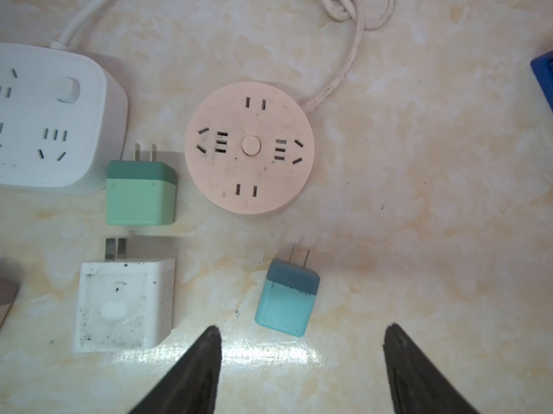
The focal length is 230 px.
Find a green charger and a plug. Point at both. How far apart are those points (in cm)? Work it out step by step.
Green charger: pixel (140, 181), depth ≈ 17.2 cm
Plug: pixel (289, 291), depth ≈ 17.7 cm
Gap in the image plane ≈ 13.5 cm
Depth gap = 17.7 - 17.2 = 0.5 cm
Total distance = √(gap in the image plane² + depth gap²) = √(13.5² + 0.5²) = 13.5 cm
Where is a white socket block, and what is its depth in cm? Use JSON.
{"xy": [126, 289], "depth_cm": 16.0}
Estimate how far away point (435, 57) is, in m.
0.24
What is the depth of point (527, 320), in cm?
22.2
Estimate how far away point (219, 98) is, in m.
0.18
